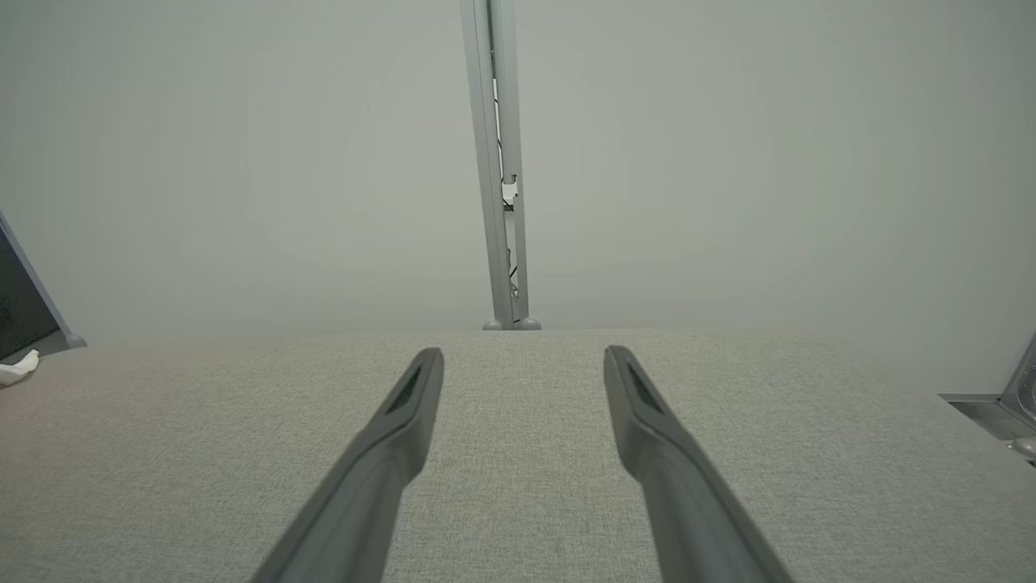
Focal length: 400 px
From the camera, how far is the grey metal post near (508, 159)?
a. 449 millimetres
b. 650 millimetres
b. 650 millimetres
